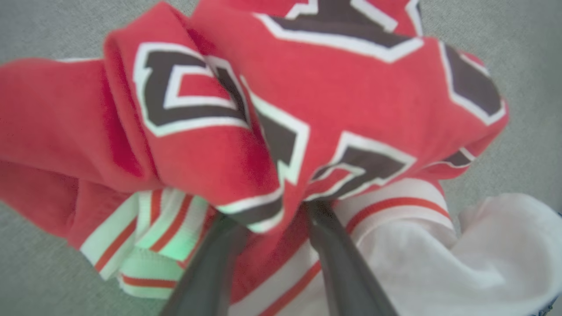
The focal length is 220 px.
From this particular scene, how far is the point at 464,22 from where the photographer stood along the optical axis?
15.6 centimetres

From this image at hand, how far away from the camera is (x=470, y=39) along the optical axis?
0.506ft

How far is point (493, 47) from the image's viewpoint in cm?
15.8

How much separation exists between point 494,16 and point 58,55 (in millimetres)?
314

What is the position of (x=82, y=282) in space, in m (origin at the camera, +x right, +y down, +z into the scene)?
(-0.096, 0.064, 0.098)

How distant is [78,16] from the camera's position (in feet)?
0.41

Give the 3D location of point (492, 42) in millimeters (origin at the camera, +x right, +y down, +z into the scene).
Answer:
(166, -85, 159)

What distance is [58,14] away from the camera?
0.12m

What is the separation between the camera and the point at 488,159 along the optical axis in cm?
14.3

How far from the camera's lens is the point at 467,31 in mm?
155

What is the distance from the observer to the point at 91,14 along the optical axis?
0.413 ft

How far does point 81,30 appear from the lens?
123 millimetres

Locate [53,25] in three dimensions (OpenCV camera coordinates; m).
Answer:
(-0.141, -0.078, 0.123)
